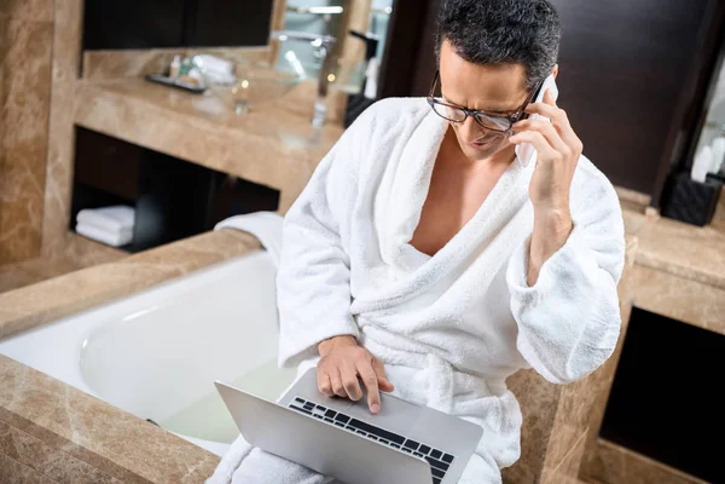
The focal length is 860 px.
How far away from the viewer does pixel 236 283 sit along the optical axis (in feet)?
7.39

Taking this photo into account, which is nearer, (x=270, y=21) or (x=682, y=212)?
(x=682, y=212)

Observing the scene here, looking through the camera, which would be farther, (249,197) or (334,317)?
(249,197)

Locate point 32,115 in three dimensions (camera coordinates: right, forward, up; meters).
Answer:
(-1.16, 3.03, 0.44)

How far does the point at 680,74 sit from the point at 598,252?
1.35m

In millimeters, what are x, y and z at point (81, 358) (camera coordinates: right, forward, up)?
(-573, 1765, -238)

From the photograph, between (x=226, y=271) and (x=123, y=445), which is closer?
(x=123, y=445)

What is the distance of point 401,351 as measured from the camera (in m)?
1.50

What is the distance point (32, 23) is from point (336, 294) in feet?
6.25

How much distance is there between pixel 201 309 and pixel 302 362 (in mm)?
648

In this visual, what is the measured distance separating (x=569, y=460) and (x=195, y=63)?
2.04 metres

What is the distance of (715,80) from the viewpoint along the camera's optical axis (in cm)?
236

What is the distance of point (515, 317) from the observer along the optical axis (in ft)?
4.28

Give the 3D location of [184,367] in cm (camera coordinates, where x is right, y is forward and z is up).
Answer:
(-44, 212, -31)

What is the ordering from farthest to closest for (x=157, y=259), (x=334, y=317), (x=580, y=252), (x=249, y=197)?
(x=249, y=197)
(x=157, y=259)
(x=334, y=317)
(x=580, y=252)

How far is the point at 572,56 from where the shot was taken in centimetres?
259

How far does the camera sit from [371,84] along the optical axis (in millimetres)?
2875

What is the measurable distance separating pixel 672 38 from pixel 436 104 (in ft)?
4.61

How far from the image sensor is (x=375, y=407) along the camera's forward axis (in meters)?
1.35

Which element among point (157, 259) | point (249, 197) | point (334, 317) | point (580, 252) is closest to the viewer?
point (580, 252)

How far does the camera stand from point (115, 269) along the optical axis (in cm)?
203

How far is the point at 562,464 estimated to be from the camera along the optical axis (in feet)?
6.13

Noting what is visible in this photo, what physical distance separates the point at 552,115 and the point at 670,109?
143cm
